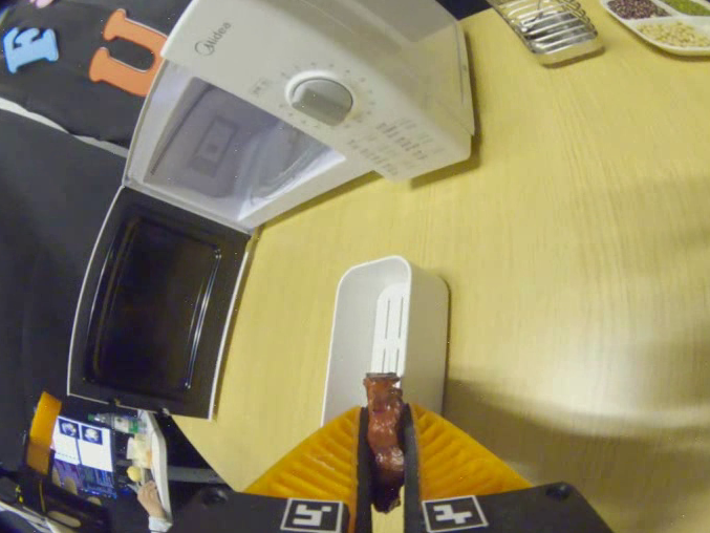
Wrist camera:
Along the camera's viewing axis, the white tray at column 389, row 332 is 24.1 centimeters out.
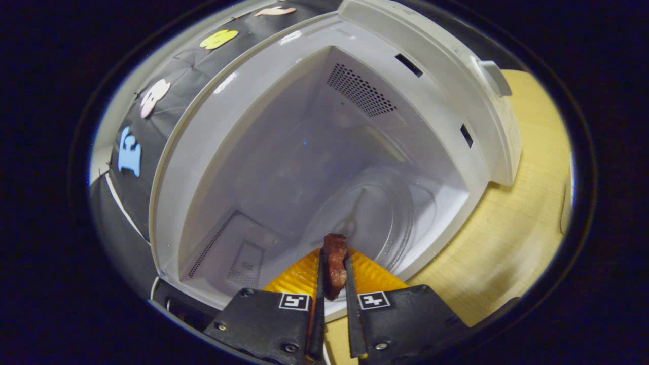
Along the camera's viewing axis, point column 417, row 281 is 15.0 centimeters out.
